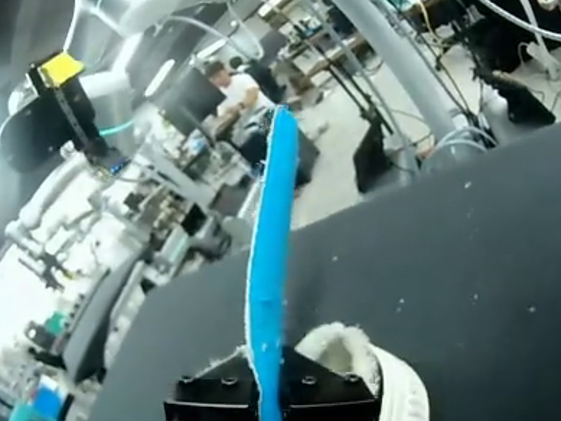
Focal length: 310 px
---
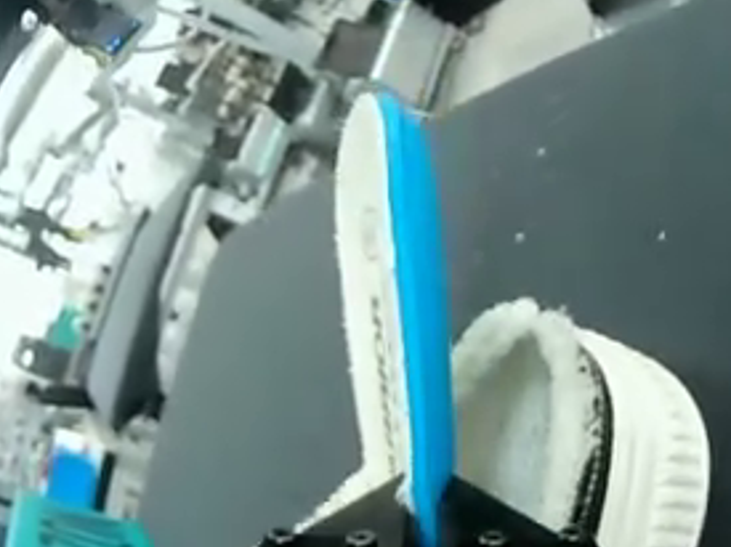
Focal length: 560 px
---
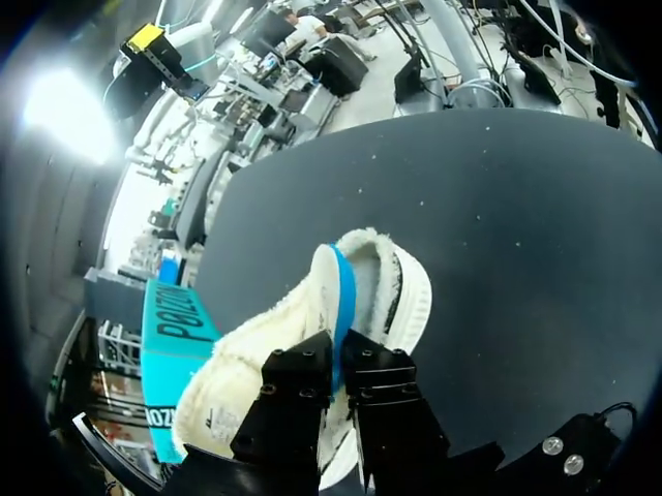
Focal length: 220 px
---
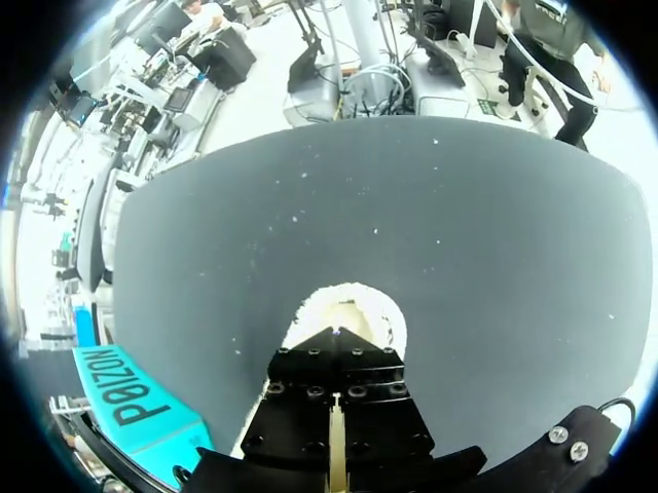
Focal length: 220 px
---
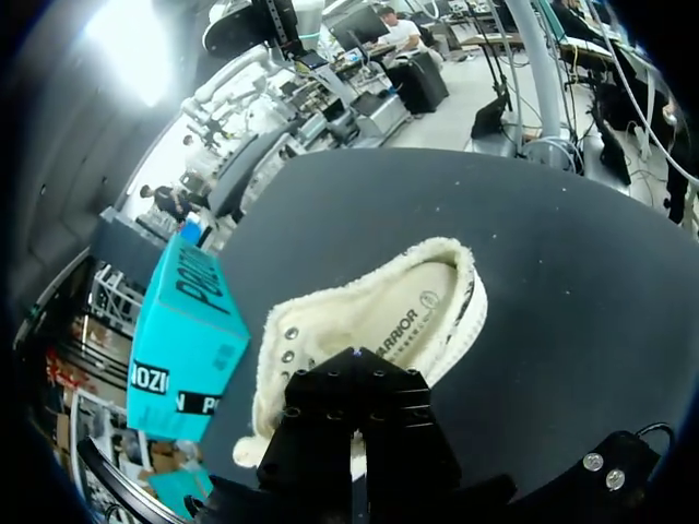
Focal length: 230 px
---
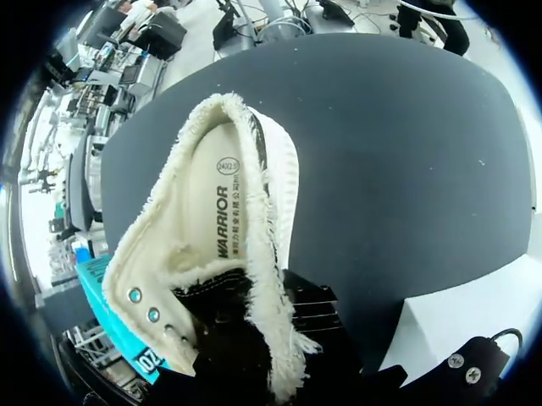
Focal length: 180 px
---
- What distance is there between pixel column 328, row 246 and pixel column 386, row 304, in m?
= 0.12
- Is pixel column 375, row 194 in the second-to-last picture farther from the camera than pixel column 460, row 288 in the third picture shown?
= Yes
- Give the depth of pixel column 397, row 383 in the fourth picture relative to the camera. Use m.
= 0.07
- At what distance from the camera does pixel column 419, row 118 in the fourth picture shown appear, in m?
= 0.17
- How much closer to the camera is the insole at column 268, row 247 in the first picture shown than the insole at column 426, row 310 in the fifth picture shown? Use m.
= 0.06
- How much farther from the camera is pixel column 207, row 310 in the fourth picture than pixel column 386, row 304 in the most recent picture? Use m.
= 0.04
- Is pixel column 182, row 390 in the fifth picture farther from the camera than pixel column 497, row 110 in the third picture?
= Yes
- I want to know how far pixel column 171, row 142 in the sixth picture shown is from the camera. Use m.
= 0.25
